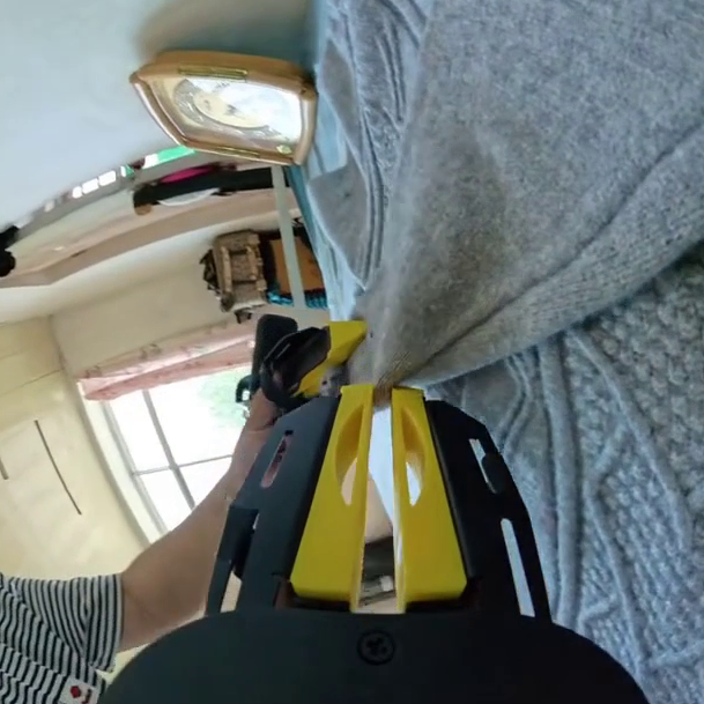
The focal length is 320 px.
3D distance between the point at (193, 478) and the point at (599, 361) (m) = 4.78
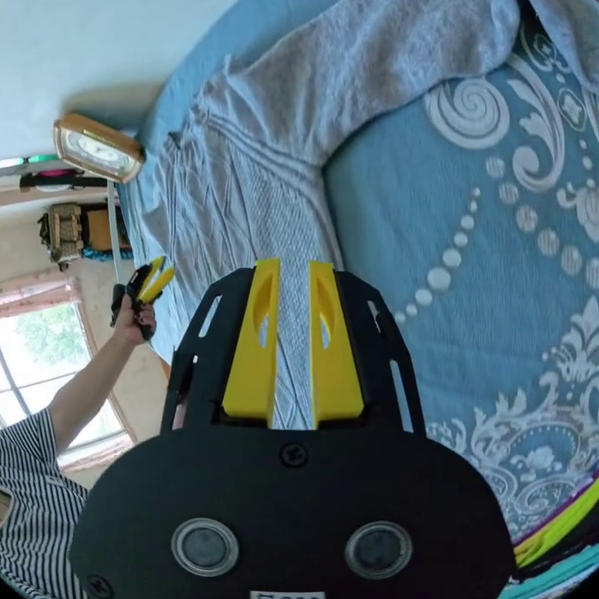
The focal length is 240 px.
3D distance between the point at (141, 96) and the point at (372, 89) (m) = 0.88
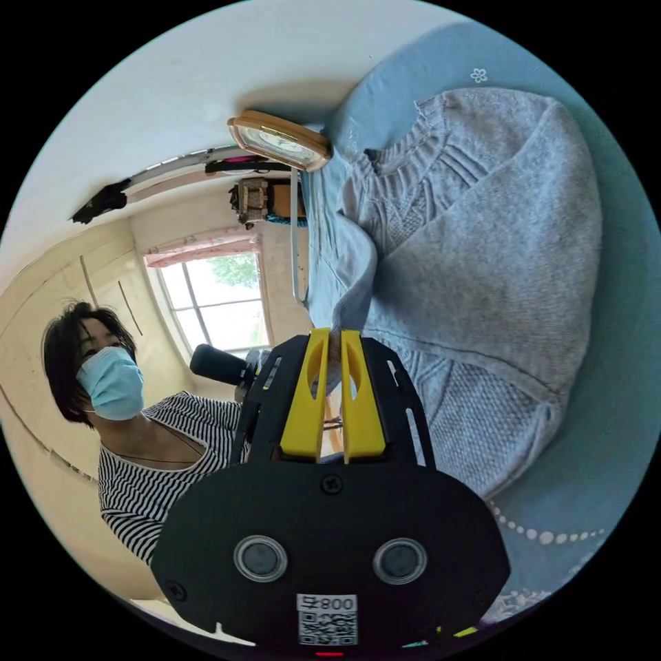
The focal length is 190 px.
3D distance between the point at (251, 309) and the point at (182, 237) (m) = 2.14
